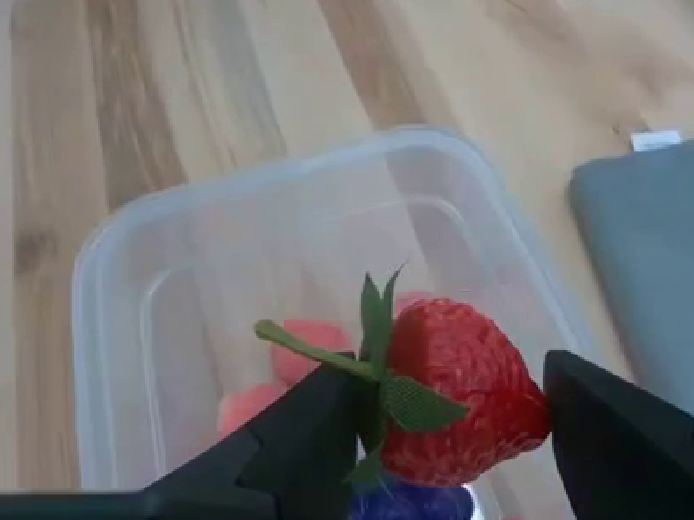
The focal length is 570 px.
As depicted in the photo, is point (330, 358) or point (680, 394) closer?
point (330, 358)

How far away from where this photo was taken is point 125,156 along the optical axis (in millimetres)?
295

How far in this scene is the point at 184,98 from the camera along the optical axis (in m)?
0.312

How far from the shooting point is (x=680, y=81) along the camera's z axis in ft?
0.940

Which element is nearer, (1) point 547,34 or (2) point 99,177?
(2) point 99,177

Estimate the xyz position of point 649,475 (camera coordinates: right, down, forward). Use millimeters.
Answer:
(37, 26, 65)

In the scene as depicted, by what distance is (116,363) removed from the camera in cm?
15.2

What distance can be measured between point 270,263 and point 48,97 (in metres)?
0.168

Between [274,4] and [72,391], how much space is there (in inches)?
9.49

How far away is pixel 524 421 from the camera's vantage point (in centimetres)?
9.6

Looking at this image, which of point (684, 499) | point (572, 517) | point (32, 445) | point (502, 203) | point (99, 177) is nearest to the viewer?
point (684, 499)

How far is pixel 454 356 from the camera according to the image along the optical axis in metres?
0.098

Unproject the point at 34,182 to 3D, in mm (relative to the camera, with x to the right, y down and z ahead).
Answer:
(-151, -37, 291)

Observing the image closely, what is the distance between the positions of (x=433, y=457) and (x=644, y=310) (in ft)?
0.515

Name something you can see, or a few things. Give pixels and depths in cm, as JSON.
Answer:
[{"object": "strawberry", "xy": [449, 396], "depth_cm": 9.5}, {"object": "open tupperware", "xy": [170, 309], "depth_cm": 24.9}]

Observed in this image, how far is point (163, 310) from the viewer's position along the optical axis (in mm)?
249

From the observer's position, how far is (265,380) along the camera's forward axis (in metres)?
0.227

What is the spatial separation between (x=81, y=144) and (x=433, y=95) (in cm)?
18.1
